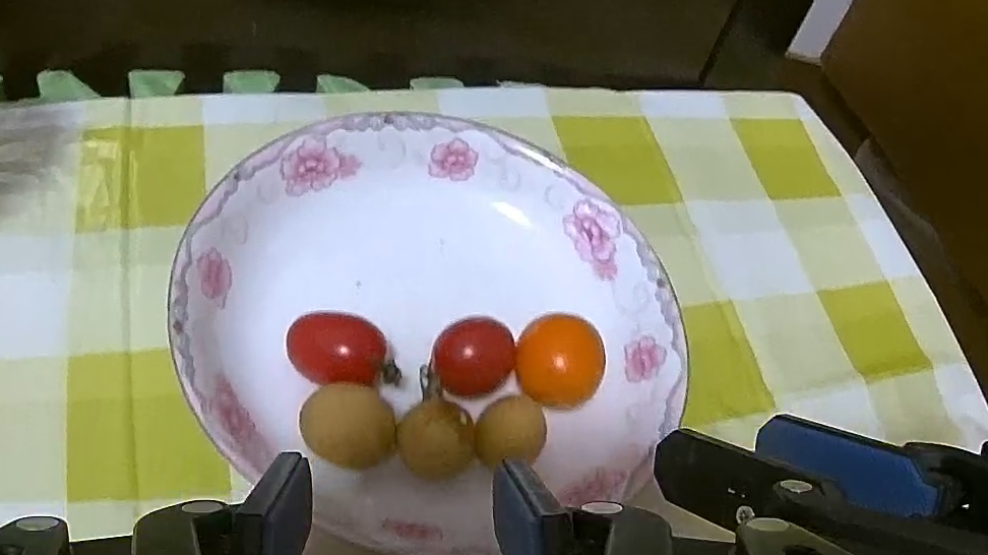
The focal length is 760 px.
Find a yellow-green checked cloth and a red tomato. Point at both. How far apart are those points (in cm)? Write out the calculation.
Yellow-green checked cloth: at (11, 384), depth ≈ 23.8 cm
Red tomato: at (474, 352), depth ≈ 24.8 cm
Gap in the image plane ≈ 16.0 cm
Depth gap = 24.8 − 23.8 = 1.0 cm
Total distance = √(gap in the image plane² + depth gap²) = √(16.0² + 1.0²) = 16.0 cm
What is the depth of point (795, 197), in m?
0.366
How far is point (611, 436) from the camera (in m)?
0.254
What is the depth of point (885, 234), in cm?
36.2
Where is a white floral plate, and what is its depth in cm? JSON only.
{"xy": [418, 224], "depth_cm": 30.2}
